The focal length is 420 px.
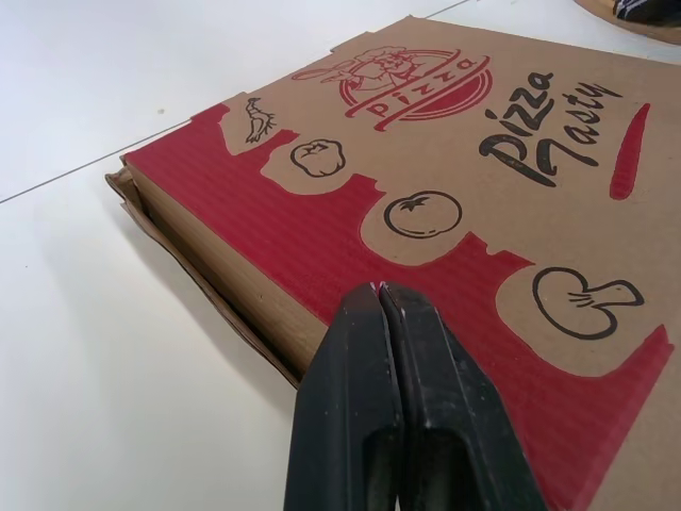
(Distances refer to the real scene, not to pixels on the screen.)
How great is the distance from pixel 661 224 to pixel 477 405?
0.093m

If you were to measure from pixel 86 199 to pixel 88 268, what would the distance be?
41mm

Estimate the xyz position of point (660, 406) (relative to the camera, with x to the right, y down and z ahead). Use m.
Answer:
(0.065, 0.030, 0.085)

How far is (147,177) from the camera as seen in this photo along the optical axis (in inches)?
5.98

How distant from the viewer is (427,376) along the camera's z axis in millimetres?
64

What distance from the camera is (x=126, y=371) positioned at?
0.156 m

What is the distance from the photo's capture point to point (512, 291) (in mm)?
104

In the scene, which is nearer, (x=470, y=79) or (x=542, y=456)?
(x=542, y=456)

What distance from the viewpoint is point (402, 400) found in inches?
2.43

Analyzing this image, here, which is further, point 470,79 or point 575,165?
point 470,79

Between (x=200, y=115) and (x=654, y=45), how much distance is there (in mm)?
359

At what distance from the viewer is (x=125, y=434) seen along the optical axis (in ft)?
0.471

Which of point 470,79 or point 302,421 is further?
point 470,79

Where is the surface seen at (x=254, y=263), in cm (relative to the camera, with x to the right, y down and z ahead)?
(-2.5, 0.2, 12.0)

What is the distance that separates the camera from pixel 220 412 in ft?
0.492

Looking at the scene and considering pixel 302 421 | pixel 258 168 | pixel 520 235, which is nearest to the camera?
pixel 302 421

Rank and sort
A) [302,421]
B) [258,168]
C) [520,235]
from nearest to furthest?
[302,421] < [520,235] < [258,168]

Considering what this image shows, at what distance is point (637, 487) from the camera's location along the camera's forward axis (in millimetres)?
76

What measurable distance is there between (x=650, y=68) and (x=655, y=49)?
211mm

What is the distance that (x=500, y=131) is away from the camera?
0.150m

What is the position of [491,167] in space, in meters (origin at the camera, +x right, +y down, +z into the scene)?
(0.049, -0.029, 0.137)

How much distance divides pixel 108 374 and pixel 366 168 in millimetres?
120

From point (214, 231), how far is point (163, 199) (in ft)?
0.113
